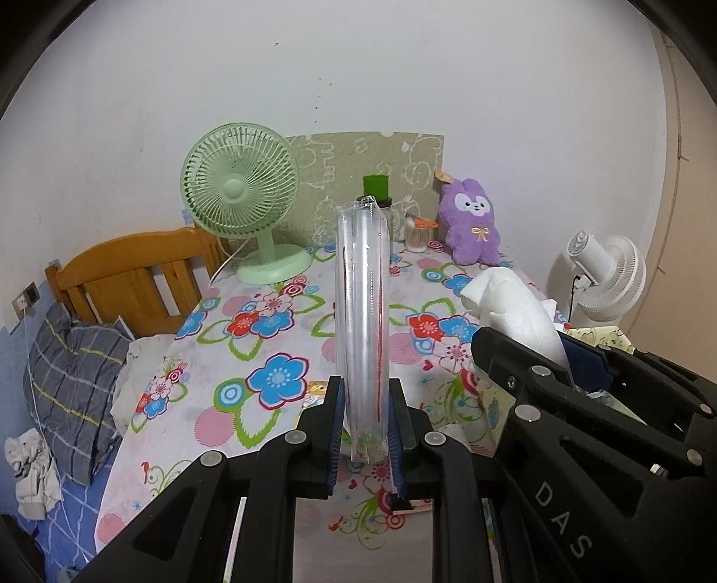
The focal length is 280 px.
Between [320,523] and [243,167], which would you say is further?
[243,167]

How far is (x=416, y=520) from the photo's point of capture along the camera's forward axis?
0.19 metres

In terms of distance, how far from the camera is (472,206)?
554 millimetres

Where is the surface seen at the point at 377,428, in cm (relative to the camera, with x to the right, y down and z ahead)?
(0.7, 4.6, 10.3)

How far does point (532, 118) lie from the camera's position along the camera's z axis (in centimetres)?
49.1

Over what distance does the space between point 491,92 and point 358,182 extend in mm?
430

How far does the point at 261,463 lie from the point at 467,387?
0.987 feet

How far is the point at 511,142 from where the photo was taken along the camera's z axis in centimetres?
53.9

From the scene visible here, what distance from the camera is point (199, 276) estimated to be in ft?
2.29

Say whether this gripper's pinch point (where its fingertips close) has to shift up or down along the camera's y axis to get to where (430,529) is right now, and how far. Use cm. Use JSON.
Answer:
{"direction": "down", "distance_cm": 15.6}

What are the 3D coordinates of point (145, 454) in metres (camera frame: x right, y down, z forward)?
(-0.262, 0.172, 0.224)

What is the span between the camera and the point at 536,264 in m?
0.76

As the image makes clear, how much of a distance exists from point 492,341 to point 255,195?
422mm

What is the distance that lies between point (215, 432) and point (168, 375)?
0.463ft

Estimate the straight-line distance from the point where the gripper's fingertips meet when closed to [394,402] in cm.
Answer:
3.6

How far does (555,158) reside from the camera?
55.3cm

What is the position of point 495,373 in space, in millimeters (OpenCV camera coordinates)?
(51, 23, 95)

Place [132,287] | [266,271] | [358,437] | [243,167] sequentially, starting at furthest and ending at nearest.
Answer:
1. [132,287]
2. [266,271]
3. [243,167]
4. [358,437]

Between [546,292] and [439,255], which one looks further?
[546,292]

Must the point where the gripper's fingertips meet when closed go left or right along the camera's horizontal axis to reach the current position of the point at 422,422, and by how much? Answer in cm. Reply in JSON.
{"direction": "right", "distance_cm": 2.0}

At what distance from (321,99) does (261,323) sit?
1.650 ft

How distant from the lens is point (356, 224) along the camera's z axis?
10.6cm

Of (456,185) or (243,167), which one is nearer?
(243,167)

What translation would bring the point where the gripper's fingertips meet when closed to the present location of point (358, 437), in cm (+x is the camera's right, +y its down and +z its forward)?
(-0.1, 1.5, -2.8)

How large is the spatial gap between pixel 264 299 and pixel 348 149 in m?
0.39

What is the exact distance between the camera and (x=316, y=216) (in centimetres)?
64.8

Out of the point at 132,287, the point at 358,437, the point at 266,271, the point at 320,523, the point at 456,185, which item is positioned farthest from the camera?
the point at 132,287
